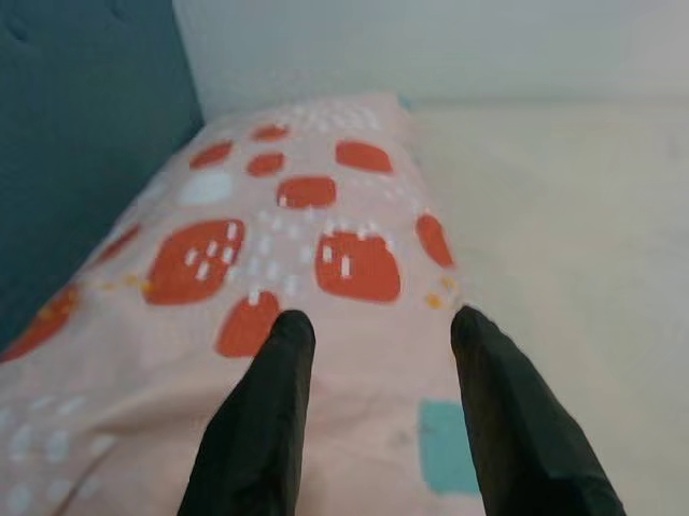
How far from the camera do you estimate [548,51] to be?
85.6 centimetres

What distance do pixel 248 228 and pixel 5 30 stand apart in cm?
35.5

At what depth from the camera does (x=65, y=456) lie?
20.7 centimetres

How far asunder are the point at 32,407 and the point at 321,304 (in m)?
0.16

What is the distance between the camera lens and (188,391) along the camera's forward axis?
224 millimetres

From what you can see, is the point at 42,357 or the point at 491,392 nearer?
the point at 491,392

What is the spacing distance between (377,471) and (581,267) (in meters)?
0.39

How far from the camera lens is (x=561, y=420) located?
6.8 cm

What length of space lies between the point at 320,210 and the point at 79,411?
8.16 inches

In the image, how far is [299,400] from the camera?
0.08 m

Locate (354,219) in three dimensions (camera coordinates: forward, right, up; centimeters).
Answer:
(34.5, 0.5, 2.8)

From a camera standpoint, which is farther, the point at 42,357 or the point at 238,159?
the point at 238,159

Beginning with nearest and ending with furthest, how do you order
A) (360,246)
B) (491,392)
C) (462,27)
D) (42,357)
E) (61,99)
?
(491,392) < (42,357) < (360,246) < (61,99) < (462,27)

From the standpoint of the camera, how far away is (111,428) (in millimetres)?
214

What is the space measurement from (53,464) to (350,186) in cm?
27.7

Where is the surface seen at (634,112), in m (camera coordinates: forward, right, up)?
(0.837, 0.552, 0.277)

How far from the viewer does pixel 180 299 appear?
0.914 ft

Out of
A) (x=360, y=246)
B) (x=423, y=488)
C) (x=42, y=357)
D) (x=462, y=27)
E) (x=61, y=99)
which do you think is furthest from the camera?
(x=462, y=27)

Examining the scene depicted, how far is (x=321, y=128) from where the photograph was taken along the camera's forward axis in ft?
1.56

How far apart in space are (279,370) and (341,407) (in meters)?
0.17

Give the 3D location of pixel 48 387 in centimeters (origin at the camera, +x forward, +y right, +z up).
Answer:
(23.5, -16.3, -7.2)

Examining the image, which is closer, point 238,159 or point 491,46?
point 238,159

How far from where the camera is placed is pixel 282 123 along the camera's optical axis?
49.4 cm
